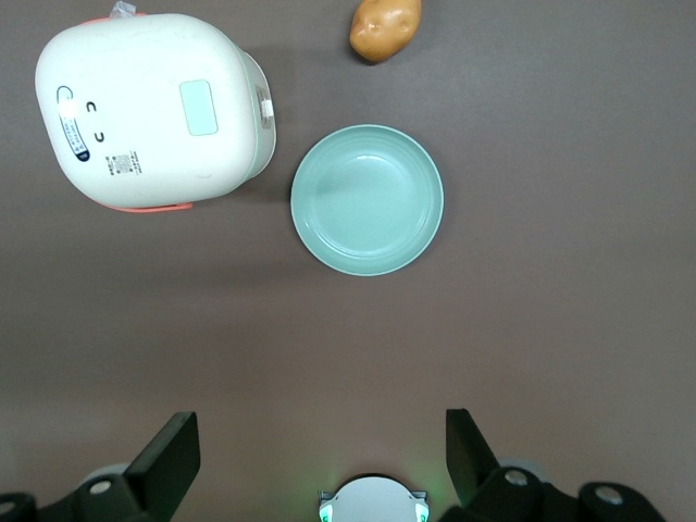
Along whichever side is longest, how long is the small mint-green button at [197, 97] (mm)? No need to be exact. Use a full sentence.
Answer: Measured along its longest side, the small mint-green button at [197, 97] is about 44 mm.
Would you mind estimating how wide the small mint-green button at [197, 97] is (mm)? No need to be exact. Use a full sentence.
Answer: To grasp the small mint-green button at [197, 97], the gripper must open about 25 mm.
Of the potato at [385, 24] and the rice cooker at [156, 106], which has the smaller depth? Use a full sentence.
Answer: Of the potato at [385, 24] and the rice cooker at [156, 106], the camera is closer to the rice cooker.
